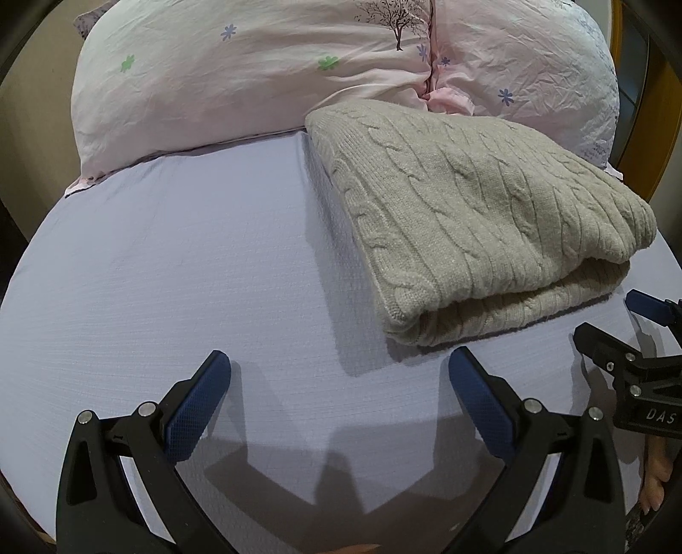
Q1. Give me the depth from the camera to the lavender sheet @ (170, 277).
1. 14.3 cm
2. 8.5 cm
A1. 1. 14.3 cm

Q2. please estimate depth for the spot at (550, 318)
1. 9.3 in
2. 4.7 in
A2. 2. 4.7 in

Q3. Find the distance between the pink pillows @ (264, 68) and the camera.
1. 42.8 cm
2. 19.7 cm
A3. 2. 19.7 cm

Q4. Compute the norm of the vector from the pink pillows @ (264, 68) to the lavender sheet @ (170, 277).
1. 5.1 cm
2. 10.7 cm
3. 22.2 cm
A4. 3. 22.2 cm

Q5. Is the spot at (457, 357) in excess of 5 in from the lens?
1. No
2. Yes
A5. 1. No

